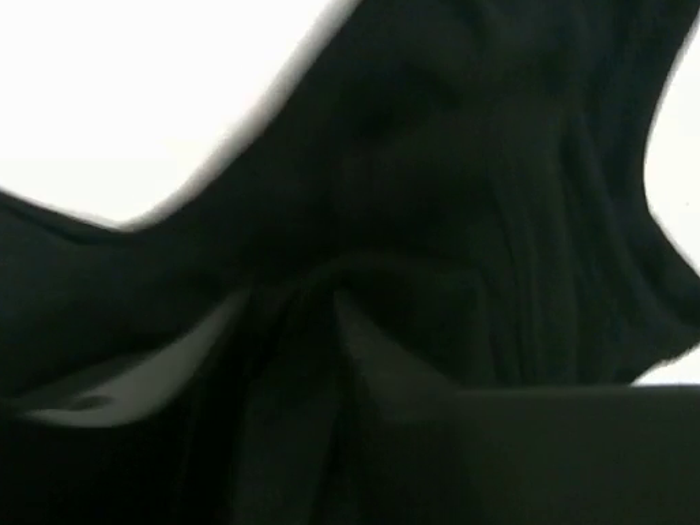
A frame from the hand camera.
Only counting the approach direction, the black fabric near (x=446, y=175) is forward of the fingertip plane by 26 mm.
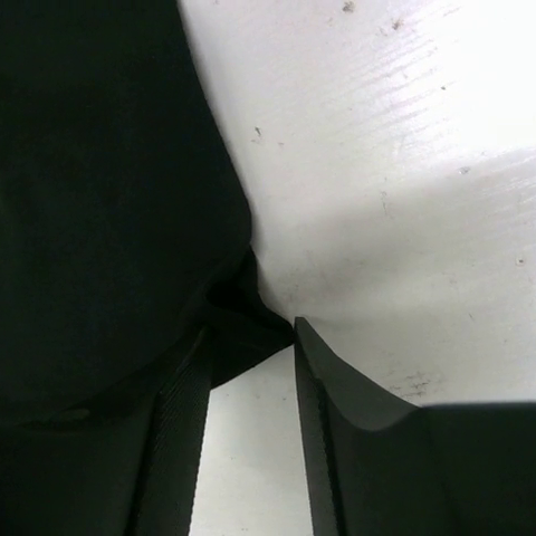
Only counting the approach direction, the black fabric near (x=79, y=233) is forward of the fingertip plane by 45 mm.
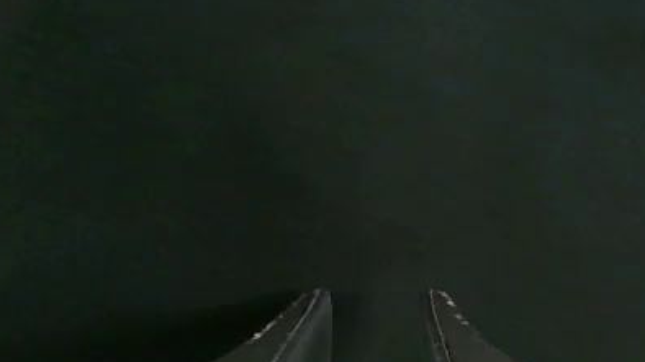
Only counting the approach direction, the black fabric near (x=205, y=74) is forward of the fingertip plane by 34 mm.
